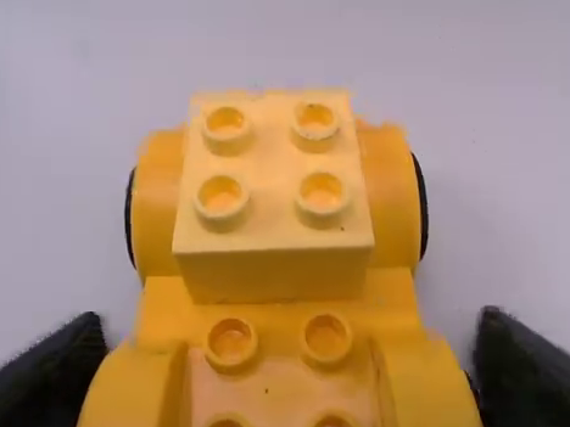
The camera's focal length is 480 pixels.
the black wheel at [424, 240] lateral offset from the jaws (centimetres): 2.7 to the right
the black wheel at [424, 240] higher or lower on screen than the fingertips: higher
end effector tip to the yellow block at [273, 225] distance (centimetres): 3.3
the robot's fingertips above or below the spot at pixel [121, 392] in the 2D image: above
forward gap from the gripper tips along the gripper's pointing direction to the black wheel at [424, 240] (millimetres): 9
